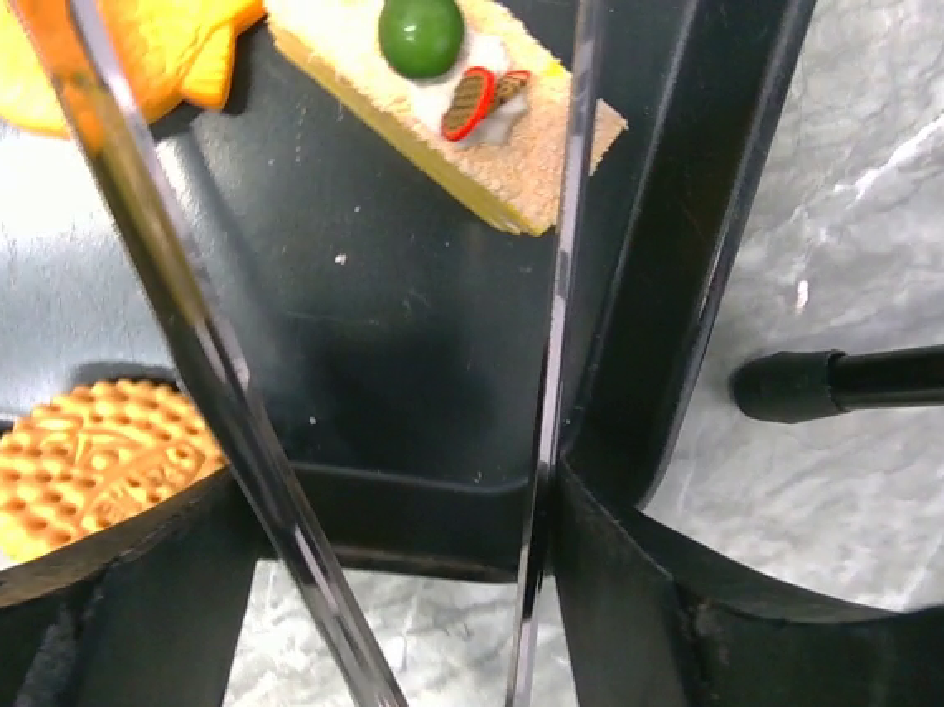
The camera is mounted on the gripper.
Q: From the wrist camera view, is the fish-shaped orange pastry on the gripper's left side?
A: yes
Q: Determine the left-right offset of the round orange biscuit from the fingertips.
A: 6 centimeters left, more or less.
